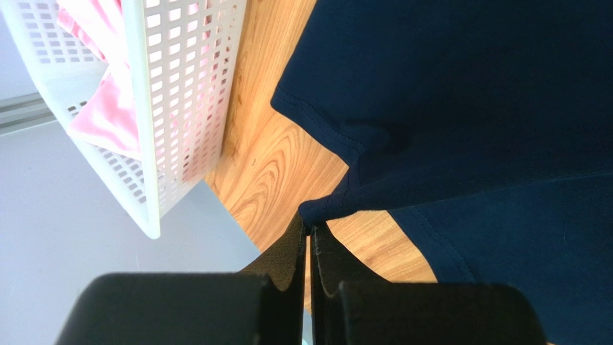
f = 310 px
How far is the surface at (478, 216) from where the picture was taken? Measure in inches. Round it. ~7 inches
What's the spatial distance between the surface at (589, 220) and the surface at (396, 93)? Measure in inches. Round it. ~4 inches
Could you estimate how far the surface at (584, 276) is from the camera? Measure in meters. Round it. ~0.16 meters
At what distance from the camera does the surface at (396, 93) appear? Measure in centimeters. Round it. ~18 centimeters
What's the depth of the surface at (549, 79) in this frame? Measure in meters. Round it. ~0.13 meters
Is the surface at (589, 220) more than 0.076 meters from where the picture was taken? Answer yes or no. yes
